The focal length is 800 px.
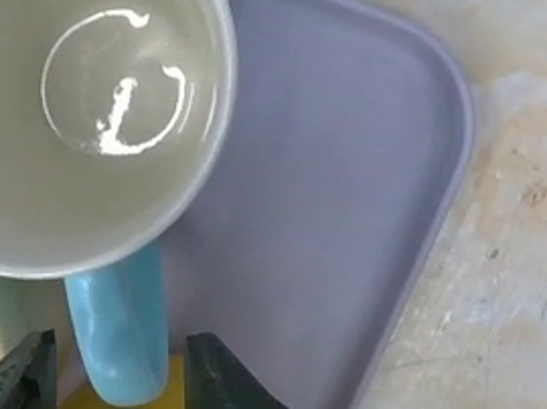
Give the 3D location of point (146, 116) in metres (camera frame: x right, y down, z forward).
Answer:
(-0.040, -0.028, 0.248)

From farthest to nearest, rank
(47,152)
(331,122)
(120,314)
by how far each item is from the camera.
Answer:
1. (331,122)
2. (47,152)
3. (120,314)

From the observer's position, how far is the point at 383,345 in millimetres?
262

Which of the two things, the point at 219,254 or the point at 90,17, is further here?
the point at 219,254

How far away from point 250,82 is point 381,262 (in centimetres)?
7.0

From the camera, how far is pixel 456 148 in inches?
10.05

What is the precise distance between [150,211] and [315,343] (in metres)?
0.12

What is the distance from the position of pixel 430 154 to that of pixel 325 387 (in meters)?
0.08

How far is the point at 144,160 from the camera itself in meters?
0.24

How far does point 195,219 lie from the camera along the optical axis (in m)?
0.26

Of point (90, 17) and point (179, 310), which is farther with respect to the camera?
point (179, 310)

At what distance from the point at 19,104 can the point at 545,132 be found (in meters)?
0.16

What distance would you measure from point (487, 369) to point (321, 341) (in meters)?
0.05

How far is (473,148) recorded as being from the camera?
257 mm

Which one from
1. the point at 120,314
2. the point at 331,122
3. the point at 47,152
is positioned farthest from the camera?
the point at 331,122

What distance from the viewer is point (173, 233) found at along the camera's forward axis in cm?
25.8

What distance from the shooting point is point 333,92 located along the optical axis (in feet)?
0.83

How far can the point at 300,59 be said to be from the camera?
25.2cm

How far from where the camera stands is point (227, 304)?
10.25 inches

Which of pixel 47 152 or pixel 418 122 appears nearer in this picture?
pixel 47 152

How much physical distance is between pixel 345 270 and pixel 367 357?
29 mm

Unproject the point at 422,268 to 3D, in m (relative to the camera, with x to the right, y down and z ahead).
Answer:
(0.046, 0.020, 0.261)

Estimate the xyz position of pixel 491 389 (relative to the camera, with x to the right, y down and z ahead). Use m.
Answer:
(0.069, 0.059, 0.266)
